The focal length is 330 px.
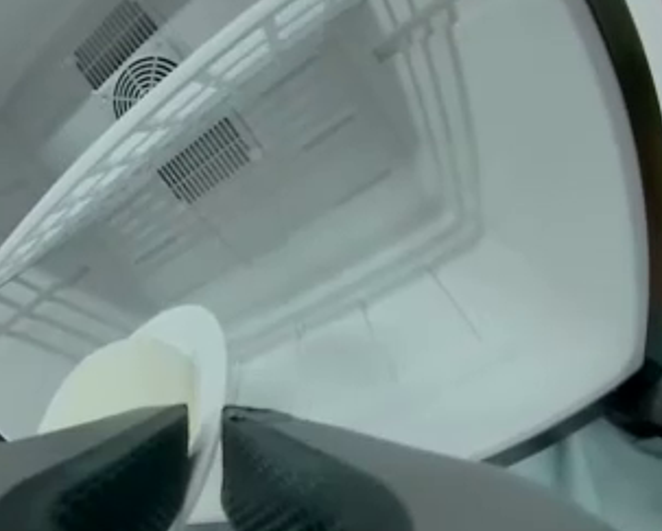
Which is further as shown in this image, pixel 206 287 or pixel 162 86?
pixel 206 287

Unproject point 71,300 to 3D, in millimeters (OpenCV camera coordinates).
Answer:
(-243, 38, 248)

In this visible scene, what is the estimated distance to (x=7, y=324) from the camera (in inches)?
6.86

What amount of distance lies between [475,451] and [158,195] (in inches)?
12.33

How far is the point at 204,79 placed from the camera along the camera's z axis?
0.126m

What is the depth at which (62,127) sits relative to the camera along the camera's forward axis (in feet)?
0.777

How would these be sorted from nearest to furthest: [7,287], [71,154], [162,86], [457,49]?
[162,86]
[457,49]
[7,287]
[71,154]

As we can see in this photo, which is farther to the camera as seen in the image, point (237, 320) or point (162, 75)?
point (237, 320)

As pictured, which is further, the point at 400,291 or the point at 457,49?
the point at 400,291

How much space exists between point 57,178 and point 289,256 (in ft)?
0.861

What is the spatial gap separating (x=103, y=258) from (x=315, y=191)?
0.238m

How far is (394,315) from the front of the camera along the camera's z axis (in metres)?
0.270

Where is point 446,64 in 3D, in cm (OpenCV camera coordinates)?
(6.7, -10.2, 16.6)

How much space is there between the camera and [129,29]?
0.700 ft

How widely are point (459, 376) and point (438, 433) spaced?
0.037 meters

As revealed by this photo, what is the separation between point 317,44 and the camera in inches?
9.71

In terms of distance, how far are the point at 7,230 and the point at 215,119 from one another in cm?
22.4

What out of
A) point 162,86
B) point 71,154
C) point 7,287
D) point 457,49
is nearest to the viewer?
point 162,86

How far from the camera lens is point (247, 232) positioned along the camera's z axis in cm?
31.0

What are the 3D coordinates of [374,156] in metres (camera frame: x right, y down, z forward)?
(0.041, -0.094, 0.293)

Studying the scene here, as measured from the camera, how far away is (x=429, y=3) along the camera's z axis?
0.136 metres

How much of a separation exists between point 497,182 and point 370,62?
0.438ft

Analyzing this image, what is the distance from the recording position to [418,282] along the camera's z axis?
0.286m
